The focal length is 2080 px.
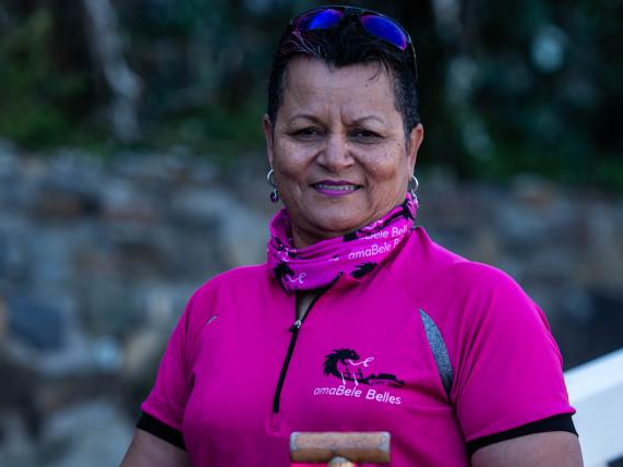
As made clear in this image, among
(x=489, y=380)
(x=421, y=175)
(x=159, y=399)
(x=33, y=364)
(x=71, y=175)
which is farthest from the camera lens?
(x=421, y=175)

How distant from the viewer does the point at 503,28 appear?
20492 millimetres

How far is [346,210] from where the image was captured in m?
3.96

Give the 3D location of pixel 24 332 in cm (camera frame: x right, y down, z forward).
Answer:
(-156, 54, 1132)

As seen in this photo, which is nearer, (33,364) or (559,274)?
(33,364)

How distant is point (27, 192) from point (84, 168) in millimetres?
2048

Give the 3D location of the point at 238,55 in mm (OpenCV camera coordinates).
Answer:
(-734, -1791, 20872)

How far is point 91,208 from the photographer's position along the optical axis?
43.3 ft

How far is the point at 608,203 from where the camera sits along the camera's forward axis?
55.7ft

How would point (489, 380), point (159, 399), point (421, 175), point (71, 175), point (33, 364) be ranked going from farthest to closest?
point (421, 175) → point (71, 175) → point (33, 364) → point (159, 399) → point (489, 380)

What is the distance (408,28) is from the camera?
62.2ft

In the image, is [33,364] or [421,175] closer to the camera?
[33,364]

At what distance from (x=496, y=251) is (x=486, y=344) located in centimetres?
1187

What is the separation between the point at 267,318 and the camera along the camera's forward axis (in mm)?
3924

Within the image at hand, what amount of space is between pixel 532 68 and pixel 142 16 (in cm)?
398

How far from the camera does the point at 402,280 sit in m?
3.74

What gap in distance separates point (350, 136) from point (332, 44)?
18 centimetres

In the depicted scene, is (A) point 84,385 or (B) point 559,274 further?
(B) point 559,274

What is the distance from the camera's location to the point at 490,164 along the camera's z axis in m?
19.0

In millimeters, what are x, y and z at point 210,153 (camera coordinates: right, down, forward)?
(-847, -670, 17356)

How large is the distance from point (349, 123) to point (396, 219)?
220 millimetres

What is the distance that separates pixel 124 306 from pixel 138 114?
7148 mm

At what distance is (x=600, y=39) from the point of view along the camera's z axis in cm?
2031
